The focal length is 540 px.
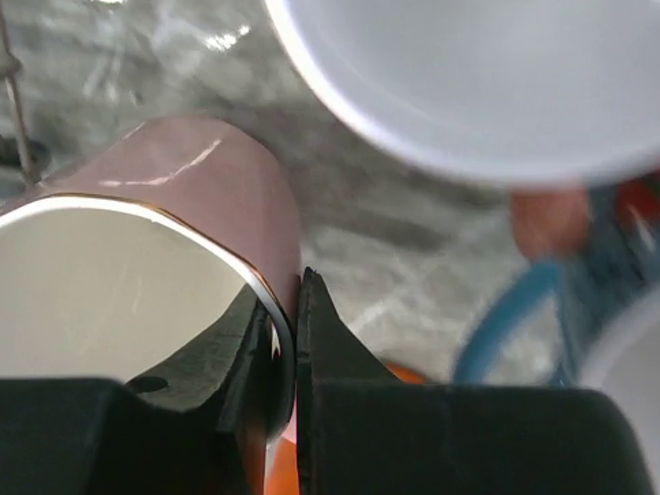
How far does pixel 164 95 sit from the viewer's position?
0.209 meters

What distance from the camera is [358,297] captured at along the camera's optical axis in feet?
0.817

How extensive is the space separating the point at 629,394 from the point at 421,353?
0.144 metres

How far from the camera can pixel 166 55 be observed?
199mm

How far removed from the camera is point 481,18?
0.168 metres

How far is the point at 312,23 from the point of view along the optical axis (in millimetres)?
85

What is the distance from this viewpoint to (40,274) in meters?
0.142

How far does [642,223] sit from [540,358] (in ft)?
0.487

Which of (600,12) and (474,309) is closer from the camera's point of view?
(600,12)

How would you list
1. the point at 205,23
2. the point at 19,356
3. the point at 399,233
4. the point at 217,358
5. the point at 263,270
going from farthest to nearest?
the point at 399,233
the point at 205,23
the point at 19,356
the point at 263,270
the point at 217,358

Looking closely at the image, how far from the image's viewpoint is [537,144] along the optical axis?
0.299 feet

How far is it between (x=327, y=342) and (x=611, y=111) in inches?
2.41

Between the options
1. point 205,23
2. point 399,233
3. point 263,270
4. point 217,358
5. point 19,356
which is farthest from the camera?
point 399,233

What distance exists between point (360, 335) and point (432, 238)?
66mm

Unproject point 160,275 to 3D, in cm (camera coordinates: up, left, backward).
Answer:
(-0.9, 5.7, -17.8)

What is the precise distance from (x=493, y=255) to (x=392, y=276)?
4.4 centimetres

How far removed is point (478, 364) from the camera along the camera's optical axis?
177 mm

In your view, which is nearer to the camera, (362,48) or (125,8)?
(362,48)

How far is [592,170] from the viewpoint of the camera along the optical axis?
0.285 feet

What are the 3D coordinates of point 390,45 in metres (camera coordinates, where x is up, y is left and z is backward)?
(0.036, -0.011, -0.096)

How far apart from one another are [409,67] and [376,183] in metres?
0.117

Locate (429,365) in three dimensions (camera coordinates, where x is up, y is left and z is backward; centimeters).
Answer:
(-5.7, -4.8, -26.4)

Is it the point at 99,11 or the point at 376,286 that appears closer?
the point at 99,11
